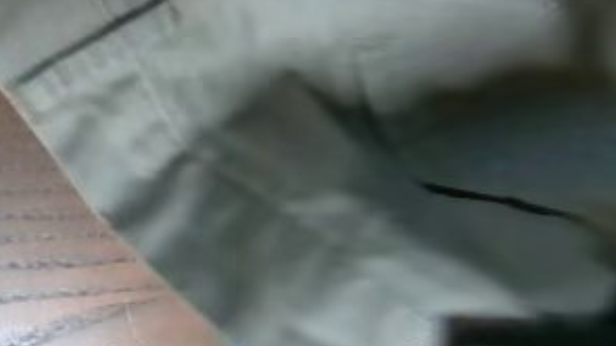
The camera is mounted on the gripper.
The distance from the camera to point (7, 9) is 0.19 m.
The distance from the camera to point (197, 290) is 0.23 m.
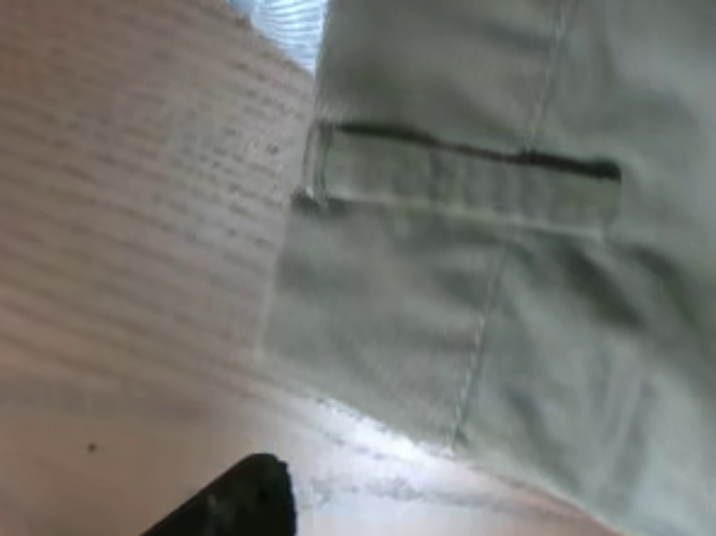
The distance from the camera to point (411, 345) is 0.19 m.
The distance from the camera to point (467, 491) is 0.22 m.
